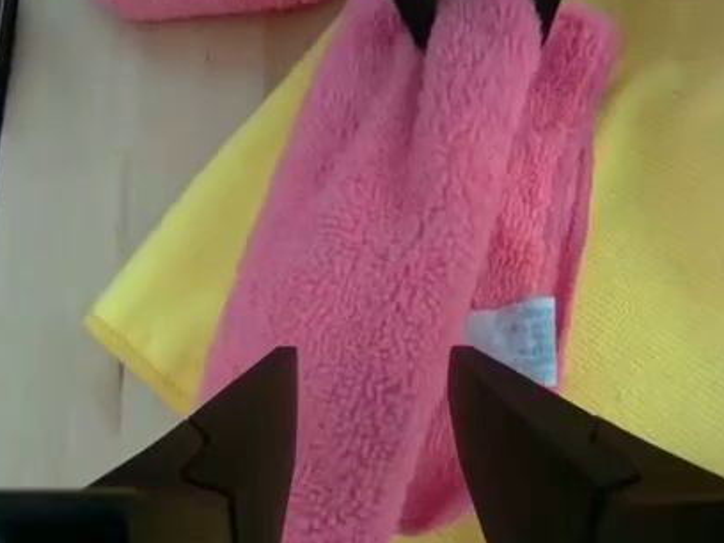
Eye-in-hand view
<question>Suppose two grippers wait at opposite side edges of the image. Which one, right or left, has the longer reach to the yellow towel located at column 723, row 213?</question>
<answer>left</answer>
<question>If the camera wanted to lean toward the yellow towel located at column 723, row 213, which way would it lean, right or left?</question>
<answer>right</answer>
